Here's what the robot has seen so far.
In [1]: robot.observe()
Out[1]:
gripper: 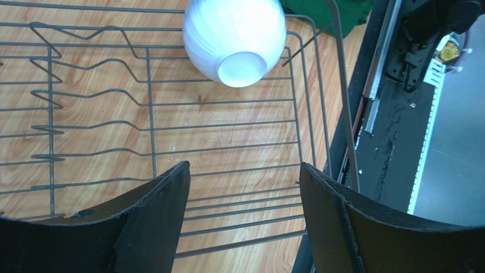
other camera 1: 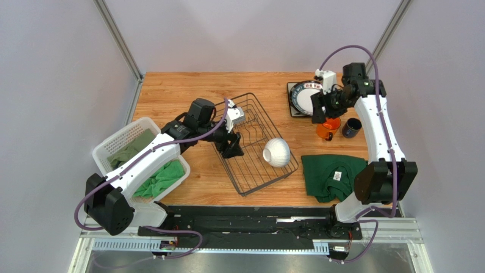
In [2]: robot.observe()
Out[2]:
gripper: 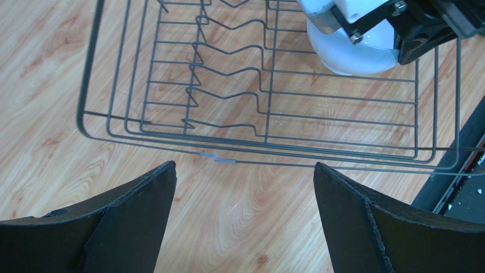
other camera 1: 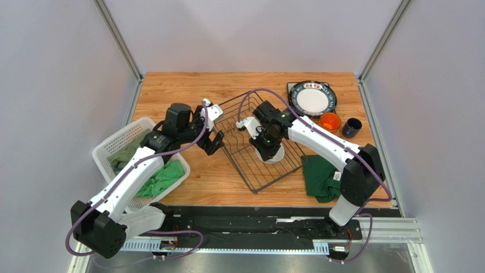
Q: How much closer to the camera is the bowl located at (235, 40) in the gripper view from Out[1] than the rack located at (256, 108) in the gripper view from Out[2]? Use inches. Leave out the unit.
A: 4.7
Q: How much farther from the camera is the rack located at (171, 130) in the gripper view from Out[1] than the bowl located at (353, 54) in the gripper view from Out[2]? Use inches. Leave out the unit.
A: 3.3
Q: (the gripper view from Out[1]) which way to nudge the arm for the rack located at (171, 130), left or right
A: left
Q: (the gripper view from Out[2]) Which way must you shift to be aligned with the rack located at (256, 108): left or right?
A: right
